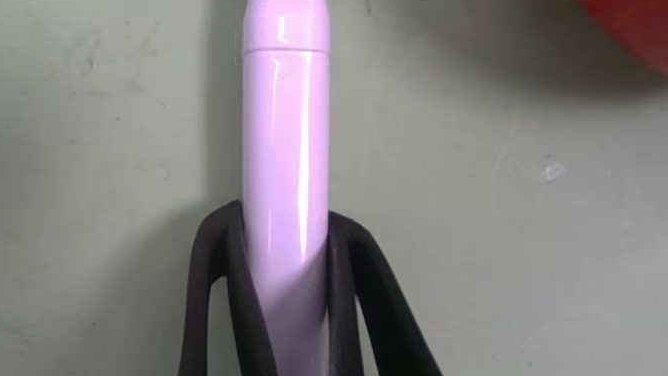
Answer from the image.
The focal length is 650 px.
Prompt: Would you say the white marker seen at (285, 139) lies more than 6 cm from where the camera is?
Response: Yes

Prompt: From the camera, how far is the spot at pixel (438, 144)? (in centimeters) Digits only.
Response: 13.3

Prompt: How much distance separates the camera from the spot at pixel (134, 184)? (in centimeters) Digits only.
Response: 12.6

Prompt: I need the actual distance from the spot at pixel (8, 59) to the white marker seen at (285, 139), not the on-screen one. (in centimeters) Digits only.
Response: 5.9

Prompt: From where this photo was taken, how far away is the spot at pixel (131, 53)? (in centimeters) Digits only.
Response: 12.6

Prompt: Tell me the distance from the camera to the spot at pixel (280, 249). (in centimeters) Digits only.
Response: 14.1

